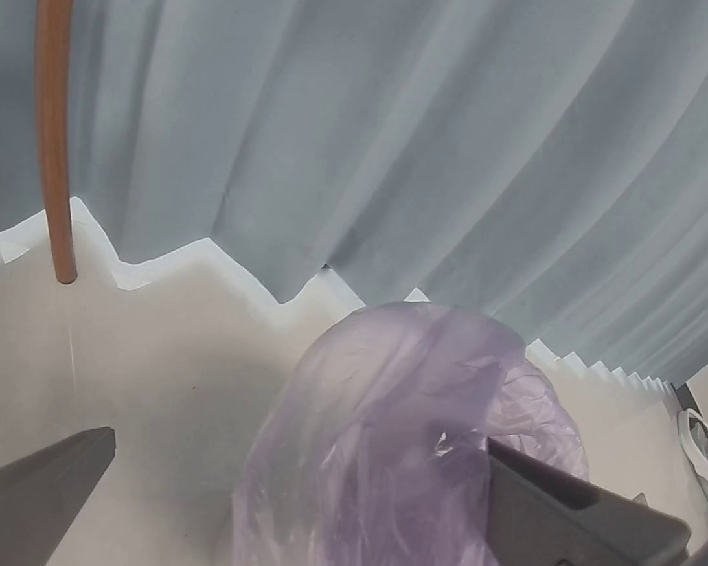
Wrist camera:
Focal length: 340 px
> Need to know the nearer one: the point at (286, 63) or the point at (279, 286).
The point at (286, 63), it seems.
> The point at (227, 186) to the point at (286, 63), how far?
approx 17.8 cm
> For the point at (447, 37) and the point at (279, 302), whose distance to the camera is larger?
The point at (279, 302) is further away.
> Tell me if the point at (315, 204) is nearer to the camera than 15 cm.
No
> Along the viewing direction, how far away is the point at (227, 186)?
About 40.9 cm.
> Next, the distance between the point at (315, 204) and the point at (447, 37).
Approximately 21.1 cm.
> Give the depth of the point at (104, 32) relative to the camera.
The point at (104, 32) sits about 22.5 cm away.
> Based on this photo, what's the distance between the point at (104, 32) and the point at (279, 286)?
37.2 cm
